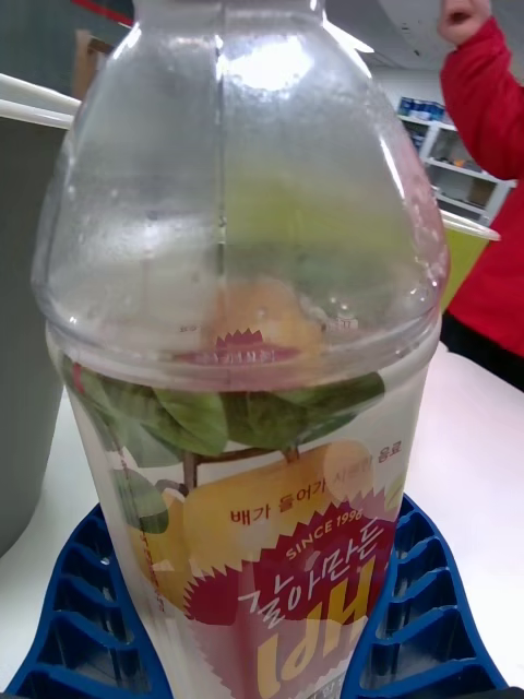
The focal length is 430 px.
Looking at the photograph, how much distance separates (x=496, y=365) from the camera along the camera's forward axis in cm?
74.5

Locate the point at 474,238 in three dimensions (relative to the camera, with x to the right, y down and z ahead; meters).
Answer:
(0.141, -0.075, 0.281)

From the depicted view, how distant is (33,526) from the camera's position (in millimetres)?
261

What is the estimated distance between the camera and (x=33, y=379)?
18.7 centimetres

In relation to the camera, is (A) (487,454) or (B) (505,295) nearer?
(A) (487,454)

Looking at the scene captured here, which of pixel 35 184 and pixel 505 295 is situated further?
pixel 505 295

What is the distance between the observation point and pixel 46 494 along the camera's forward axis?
0.283m

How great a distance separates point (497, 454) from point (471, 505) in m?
0.118

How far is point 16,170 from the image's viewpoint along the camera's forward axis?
0.407 feet

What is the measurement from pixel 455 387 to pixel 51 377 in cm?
56.5

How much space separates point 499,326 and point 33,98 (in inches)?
29.08

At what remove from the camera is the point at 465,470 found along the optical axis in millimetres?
440

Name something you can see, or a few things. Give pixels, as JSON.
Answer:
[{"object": "bottle", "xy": [245, 362]}]

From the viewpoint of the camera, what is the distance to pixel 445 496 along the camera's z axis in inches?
15.57

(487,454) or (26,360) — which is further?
(487,454)

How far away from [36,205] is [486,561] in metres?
0.385

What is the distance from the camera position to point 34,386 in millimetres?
190

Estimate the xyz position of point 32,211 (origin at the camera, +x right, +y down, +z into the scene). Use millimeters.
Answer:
(-74, -45, 137)
